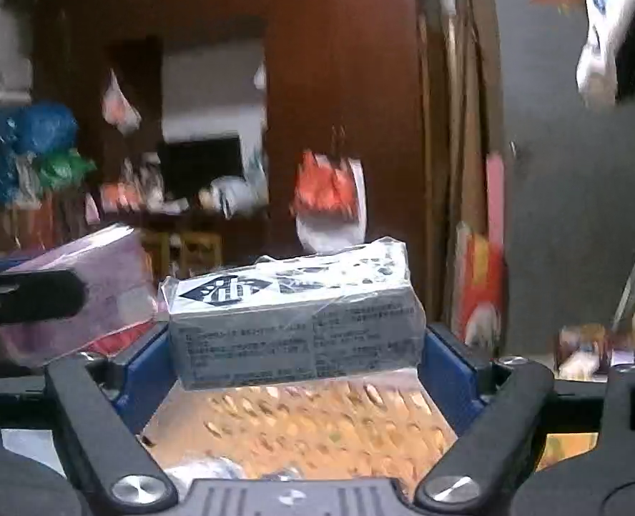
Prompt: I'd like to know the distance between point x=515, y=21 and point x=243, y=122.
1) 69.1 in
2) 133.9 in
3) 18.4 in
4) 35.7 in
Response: 1

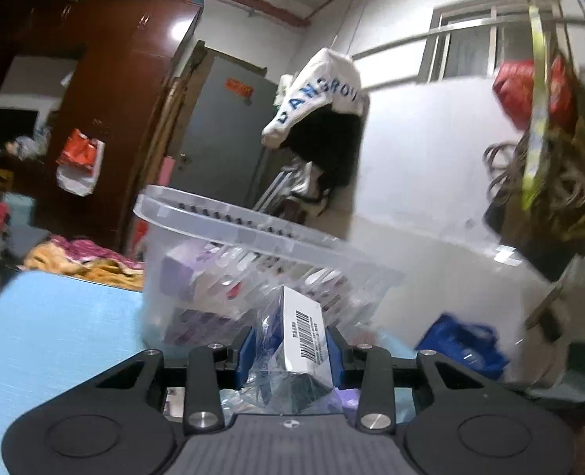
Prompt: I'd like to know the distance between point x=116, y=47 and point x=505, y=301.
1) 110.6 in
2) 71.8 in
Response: 1

